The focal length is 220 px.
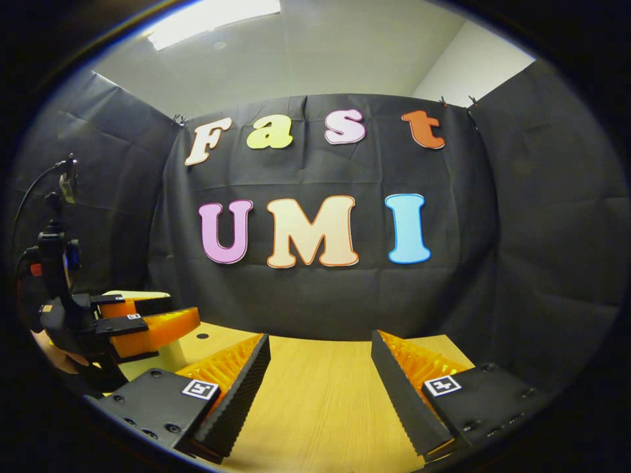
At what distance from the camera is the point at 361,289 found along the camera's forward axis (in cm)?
73.4

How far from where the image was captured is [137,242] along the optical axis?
0.87 meters

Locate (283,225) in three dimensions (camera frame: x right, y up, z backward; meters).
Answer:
(-0.120, 0.052, -0.818)

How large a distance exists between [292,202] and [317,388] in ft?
2.38

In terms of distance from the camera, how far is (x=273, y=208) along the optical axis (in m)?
0.84

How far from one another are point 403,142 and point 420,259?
560mm

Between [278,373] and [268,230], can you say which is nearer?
[278,373]

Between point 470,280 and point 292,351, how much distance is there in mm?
736

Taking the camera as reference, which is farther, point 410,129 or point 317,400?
point 410,129

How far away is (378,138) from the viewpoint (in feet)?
2.69

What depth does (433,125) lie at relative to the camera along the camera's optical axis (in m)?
0.79

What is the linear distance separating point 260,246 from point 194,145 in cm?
84.3

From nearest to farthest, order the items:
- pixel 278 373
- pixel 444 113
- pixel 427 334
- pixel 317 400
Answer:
pixel 317 400, pixel 278 373, pixel 427 334, pixel 444 113

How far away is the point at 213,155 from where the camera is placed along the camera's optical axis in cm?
96.3

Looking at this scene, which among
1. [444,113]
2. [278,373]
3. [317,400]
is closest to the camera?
[317,400]

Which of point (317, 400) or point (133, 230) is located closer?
point (317, 400)

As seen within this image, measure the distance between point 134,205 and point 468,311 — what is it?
1690 mm

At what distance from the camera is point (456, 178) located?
0.72m

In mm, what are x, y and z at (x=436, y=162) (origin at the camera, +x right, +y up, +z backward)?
(497, 363, -755)

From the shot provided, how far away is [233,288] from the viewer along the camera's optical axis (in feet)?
2.71

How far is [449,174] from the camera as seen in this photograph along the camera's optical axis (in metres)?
0.73

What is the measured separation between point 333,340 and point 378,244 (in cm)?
44.7

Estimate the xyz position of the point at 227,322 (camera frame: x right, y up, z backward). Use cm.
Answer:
(-38.5, -41.5, -81.8)
